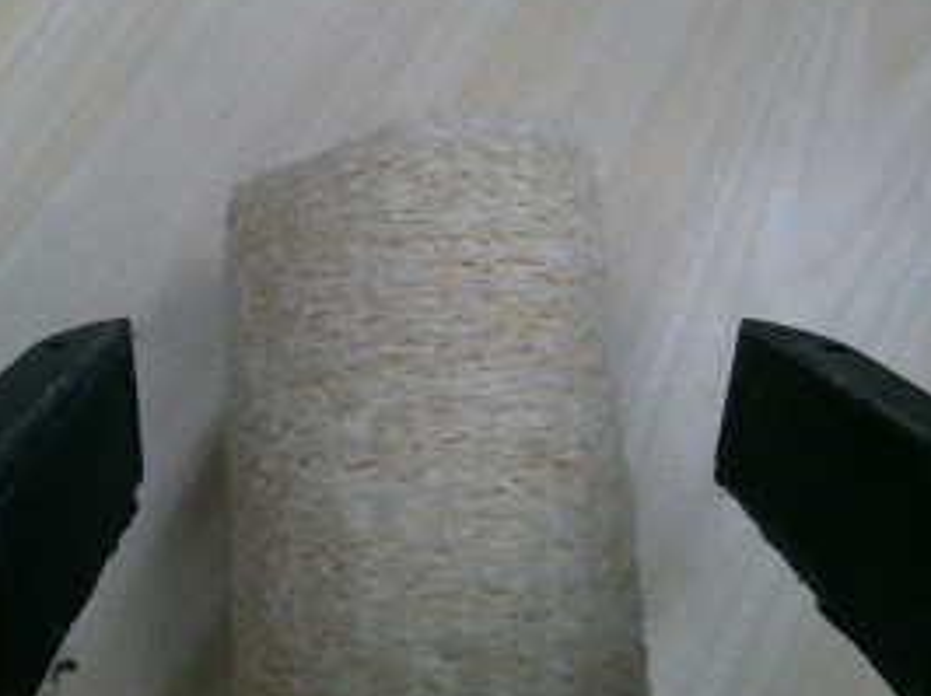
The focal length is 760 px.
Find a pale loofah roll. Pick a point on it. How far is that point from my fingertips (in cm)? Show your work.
Where the fingertips would meet: pixel (429, 365), depth ≈ 11.4 cm
Pale loofah roll: pixel (439, 613), depth ≈ 7.0 cm
Ahead = object depth − fingertip depth = 7.0 − 11.4 = -4.4 cm
Right of the fingertips ≈ -0.3 cm
Down from the fingertips ≈ 2.0 cm
Total distance = √(ahead² + right² + down²) = √((-4.4)² + (-0.3)² + 2.0²) = 4.8 cm
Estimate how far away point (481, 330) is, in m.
0.076
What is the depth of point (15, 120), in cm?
13.3
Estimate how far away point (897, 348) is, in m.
0.128
